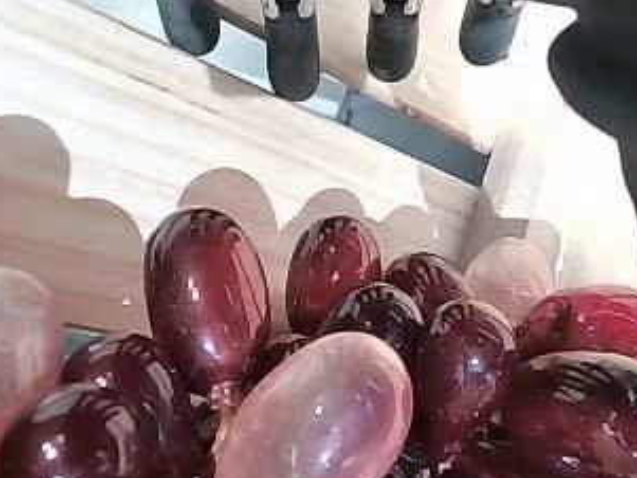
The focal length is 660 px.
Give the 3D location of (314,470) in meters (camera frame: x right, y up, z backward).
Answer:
(-0.001, -0.031, -0.091)

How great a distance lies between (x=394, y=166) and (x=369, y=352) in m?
0.111

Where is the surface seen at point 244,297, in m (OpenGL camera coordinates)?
(-0.013, -0.010, -0.118)

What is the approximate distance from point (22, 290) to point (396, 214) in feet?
0.402

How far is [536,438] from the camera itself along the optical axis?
0.119 metres

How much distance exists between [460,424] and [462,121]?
4.64 inches

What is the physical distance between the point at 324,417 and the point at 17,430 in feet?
0.130

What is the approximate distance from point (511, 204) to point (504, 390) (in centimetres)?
10.3

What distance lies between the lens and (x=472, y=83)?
0.212 m

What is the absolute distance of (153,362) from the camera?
0.104 meters

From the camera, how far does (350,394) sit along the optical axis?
3.65 inches

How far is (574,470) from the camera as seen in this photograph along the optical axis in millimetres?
118

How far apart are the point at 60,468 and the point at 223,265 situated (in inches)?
1.72

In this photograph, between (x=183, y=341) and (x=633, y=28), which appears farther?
(x=183, y=341)

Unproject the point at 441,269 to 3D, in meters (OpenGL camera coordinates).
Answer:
(0.028, -0.007, -0.151)

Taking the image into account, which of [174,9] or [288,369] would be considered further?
[174,9]

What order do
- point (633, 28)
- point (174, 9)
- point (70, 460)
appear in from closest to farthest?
point (633, 28), point (70, 460), point (174, 9)

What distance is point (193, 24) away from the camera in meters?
0.150

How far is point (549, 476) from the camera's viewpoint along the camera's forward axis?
11.8 centimetres

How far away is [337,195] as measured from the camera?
0.623 feet

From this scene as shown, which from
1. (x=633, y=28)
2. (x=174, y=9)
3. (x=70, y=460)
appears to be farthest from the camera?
(x=174, y=9)

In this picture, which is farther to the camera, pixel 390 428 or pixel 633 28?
pixel 390 428

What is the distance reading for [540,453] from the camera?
11.9cm
